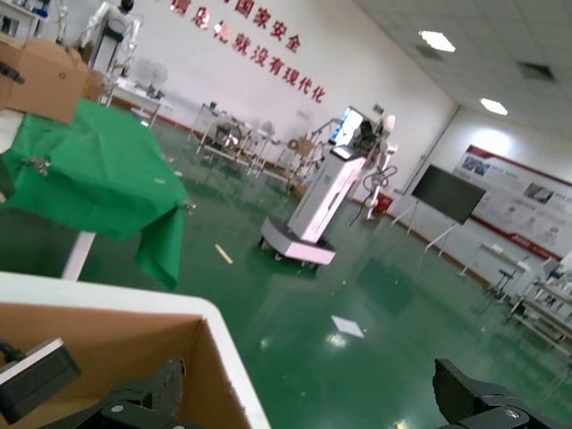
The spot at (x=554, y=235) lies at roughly 6.3 metres from the camera.
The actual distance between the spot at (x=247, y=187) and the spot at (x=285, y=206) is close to 0.6 metres.
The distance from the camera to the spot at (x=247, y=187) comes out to 4.9 metres.
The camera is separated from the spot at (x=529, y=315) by 5.8 metres.
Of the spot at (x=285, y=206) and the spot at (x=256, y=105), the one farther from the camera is the spot at (x=256, y=105).
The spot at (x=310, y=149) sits 6.0 metres from the camera.
